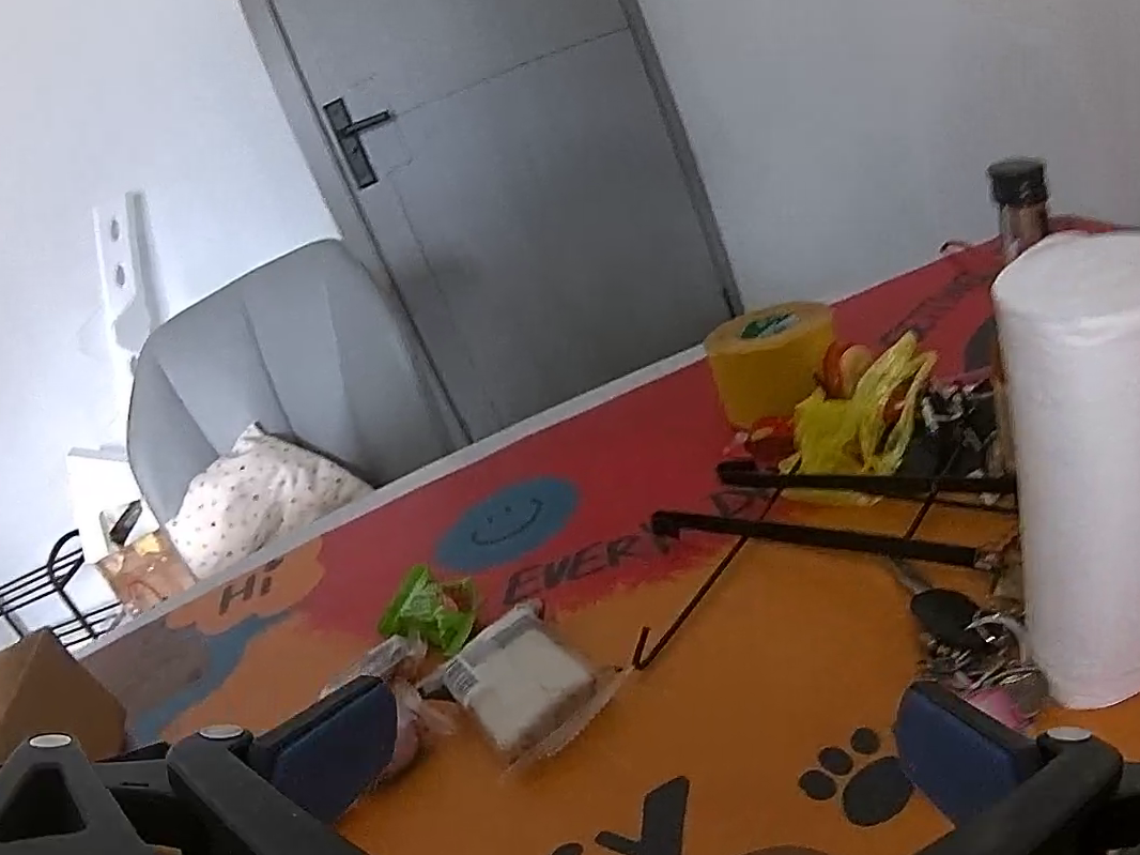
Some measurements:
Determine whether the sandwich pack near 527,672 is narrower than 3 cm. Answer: No.
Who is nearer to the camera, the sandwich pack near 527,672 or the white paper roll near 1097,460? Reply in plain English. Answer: The nearer to the camera, of the sandwich pack near 527,672 and the white paper roll near 1097,460, is the white paper roll.
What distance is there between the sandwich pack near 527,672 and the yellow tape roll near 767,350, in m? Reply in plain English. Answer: The direct distance between the sandwich pack near 527,672 and the yellow tape roll near 767,350 works out to 0.223 m.
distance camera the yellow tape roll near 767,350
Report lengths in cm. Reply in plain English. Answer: The range from the camera to the yellow tape roll near 767,350 is 43.4 cm.
